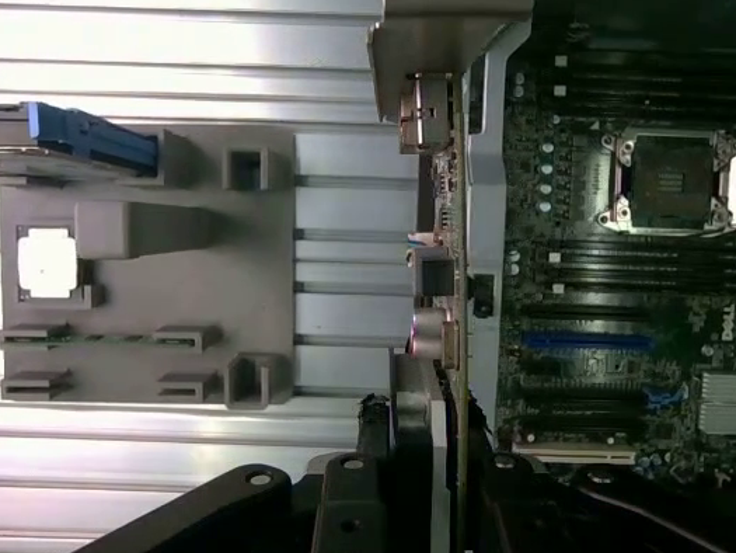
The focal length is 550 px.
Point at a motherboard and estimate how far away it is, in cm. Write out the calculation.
Position in the image: (672, 341)
Edge pixels: (670, 478), (680, 55)
Size in pixels = √((680 - 670)² + (478 - 55)²) = 423 px
True size ≈ 30.7 cm
Distance from the camera = focal length · true size / size in pixels = 550 · 30.7 / 423 = 39.9 cm
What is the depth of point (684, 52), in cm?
38.5
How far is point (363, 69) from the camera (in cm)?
40.8
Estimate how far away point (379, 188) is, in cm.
41.3
